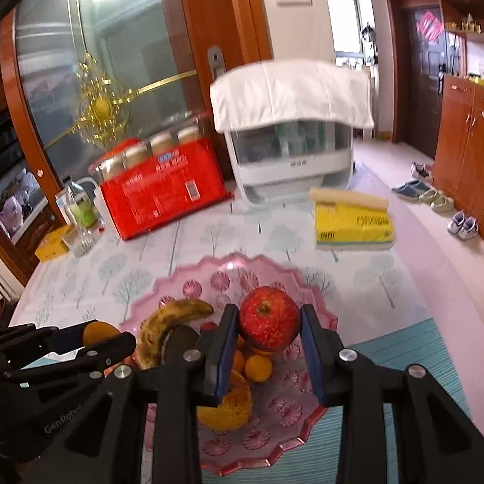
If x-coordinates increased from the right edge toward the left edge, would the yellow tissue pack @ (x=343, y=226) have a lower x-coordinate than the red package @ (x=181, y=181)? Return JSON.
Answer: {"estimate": "yes"}
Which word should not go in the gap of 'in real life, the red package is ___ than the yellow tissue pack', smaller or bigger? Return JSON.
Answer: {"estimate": "smaller"}
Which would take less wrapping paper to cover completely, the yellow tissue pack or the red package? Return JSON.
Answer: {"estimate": "the yellow tissue pack"}
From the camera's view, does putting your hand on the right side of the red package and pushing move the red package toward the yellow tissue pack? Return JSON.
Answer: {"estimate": "no"}
